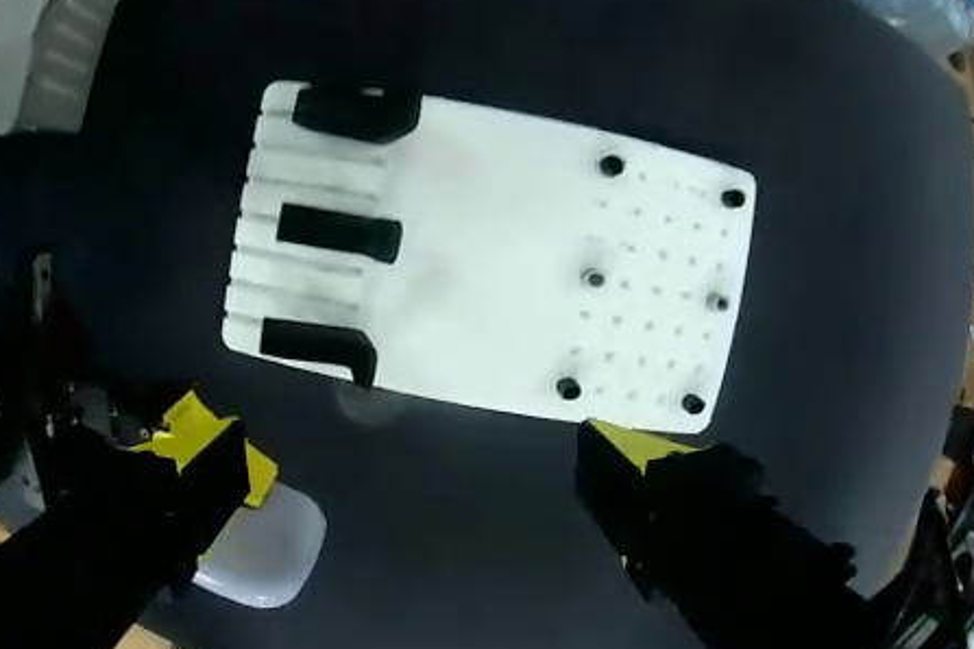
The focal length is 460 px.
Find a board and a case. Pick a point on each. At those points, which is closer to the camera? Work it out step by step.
Board: pixel (480, 260), depth ≈ 23.8 cm
Case: pixel (258, 549), depth ≈ 9.9 cm
Comparison: 9.9 < 23.8
Answer: case
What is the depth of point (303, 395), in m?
0.256
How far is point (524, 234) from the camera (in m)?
0.236
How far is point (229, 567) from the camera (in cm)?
9.3
